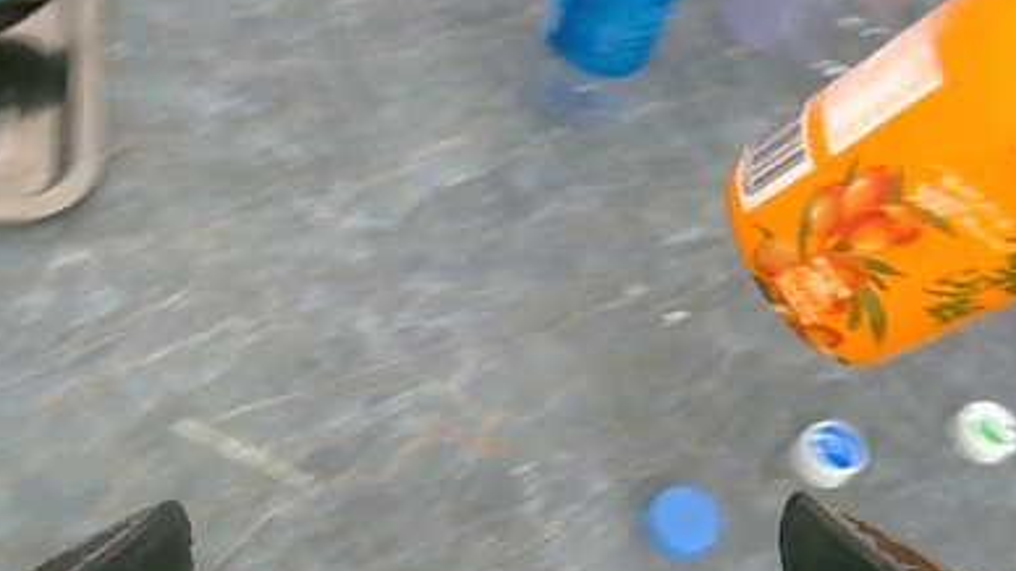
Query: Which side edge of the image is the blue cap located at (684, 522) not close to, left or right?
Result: Left.
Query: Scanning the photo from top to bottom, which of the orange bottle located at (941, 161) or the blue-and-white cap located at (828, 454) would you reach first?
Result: The orange bottle.
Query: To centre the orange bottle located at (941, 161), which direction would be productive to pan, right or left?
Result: Right.
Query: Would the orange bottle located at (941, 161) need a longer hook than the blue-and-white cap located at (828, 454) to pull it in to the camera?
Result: No.
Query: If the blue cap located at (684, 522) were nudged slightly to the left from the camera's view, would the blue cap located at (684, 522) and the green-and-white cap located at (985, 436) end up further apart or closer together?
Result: Further apart.
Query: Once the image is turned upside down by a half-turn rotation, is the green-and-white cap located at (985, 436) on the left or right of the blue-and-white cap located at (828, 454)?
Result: Left.
